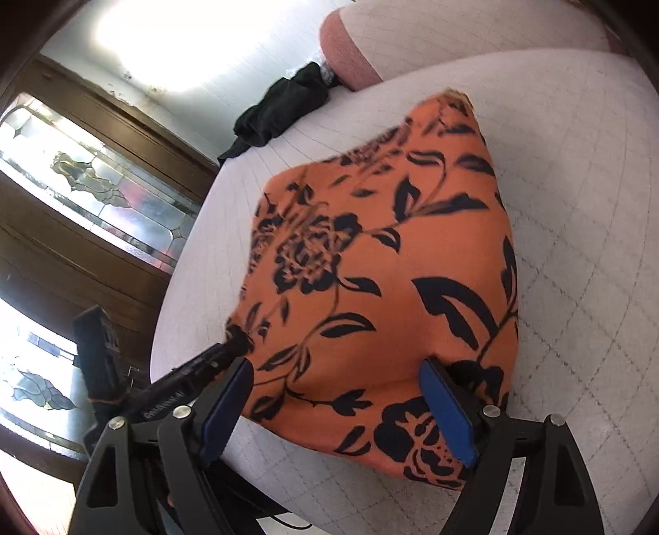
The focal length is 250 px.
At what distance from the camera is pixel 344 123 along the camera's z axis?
427 mm

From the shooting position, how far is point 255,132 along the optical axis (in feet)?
1.913

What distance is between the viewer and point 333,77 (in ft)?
1.595

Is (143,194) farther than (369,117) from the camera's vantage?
Yes

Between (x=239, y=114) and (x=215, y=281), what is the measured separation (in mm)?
892

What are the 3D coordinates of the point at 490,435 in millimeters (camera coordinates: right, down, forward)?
(48, 44, 58)

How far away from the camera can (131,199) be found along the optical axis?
0.808 metres

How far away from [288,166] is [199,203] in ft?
2.718

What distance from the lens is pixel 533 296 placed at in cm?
13.5

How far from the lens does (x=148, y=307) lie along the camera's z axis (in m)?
0.873

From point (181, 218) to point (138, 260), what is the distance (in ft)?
0.964

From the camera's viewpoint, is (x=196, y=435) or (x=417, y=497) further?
(x=417, y=497)

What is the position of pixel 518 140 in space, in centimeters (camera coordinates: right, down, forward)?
(20.0, -16.2, 18.9)

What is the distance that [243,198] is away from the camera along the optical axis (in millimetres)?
534

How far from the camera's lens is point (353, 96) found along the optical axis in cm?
47.5

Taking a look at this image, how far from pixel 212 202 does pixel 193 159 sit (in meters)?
0.581

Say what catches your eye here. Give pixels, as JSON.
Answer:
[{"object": "orange floral garment", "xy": [383, 264]}, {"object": "wall", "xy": [181, 45]}]

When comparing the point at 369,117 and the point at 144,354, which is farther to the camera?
the point at 144,354
